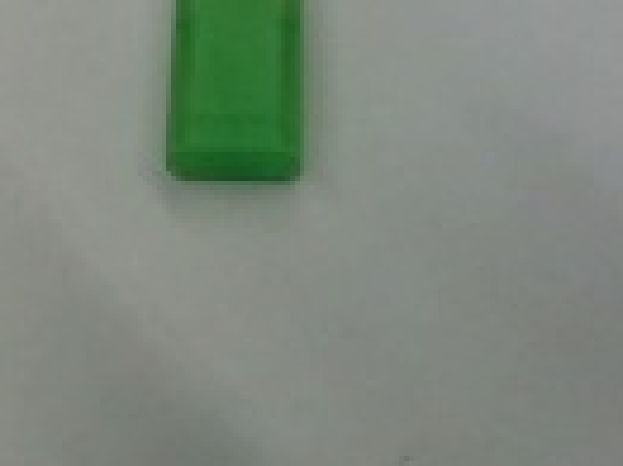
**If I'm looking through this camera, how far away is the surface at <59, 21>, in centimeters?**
About 20.1 centimeters

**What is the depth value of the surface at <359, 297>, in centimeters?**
About 18.1 centimeters

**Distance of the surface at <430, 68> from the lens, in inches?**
About 7.8 inches

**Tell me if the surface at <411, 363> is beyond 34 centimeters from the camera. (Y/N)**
N

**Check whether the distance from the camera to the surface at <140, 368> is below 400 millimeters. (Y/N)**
Y

